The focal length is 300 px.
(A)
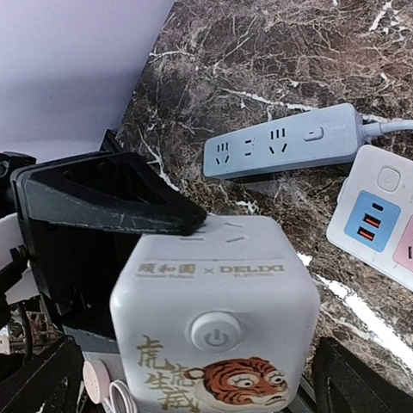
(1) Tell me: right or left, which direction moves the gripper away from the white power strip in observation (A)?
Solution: Left.
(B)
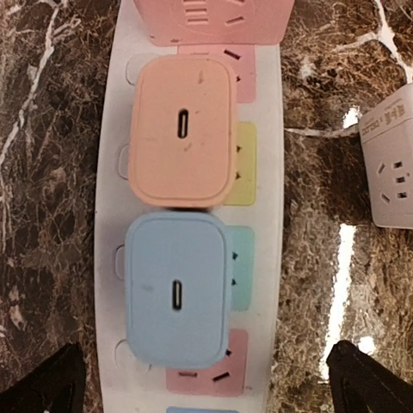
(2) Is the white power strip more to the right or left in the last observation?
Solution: Left.
